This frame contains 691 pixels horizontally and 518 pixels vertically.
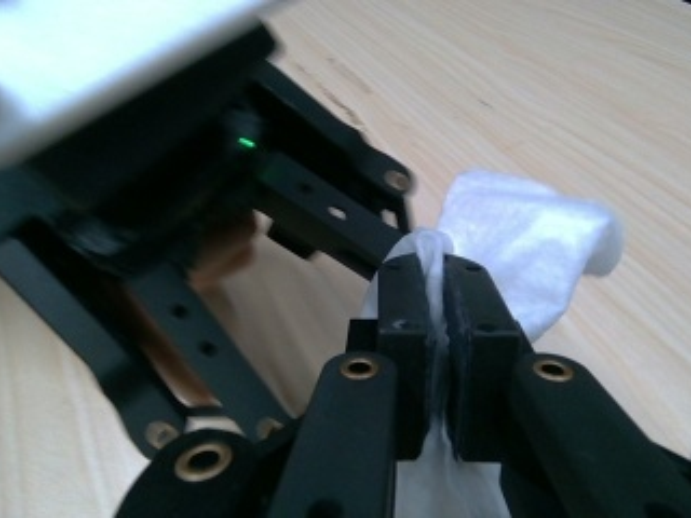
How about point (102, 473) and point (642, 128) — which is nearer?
point (102, 473)

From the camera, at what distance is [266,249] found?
0.753 feet

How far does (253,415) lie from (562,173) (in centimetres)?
22.7

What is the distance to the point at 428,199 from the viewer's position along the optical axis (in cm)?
24.5

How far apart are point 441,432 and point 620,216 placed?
0.185 metres

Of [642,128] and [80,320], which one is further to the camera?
[642,128]

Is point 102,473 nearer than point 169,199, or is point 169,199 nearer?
point 169,199

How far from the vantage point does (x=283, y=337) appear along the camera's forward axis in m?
0.197

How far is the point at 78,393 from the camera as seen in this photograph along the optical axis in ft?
0.615

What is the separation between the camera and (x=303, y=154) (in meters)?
0.112

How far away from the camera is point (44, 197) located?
8.3 centimetres

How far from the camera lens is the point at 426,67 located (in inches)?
13.25

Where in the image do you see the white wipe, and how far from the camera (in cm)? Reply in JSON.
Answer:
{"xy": [523, 244], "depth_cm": 11.1}

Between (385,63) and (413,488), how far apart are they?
0.313 metres

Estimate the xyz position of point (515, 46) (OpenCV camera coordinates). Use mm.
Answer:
(131, -164, 351)

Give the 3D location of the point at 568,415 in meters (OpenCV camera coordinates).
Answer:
(0.032, 0.023, 0.066)

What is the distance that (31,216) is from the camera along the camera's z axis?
0.083 m

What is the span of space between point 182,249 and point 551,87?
0.300 meters
